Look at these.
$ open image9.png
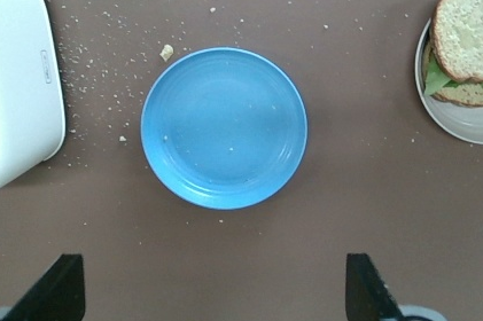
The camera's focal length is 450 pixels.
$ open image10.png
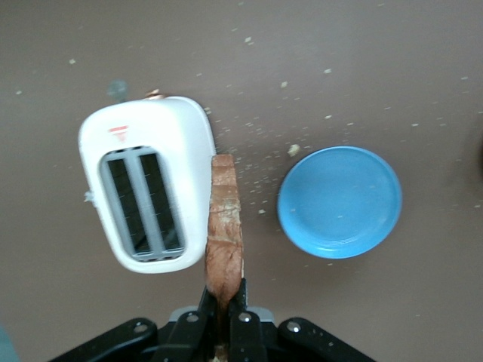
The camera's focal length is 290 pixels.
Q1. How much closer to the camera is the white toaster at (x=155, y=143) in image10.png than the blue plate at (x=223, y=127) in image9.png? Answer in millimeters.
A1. 214 mm

